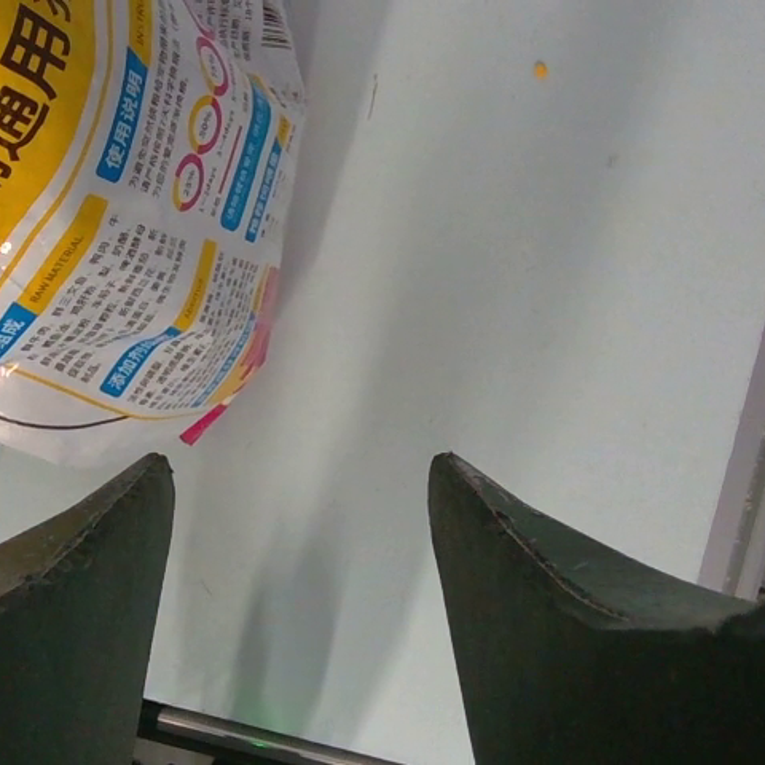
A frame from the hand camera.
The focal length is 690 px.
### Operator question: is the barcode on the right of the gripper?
No.

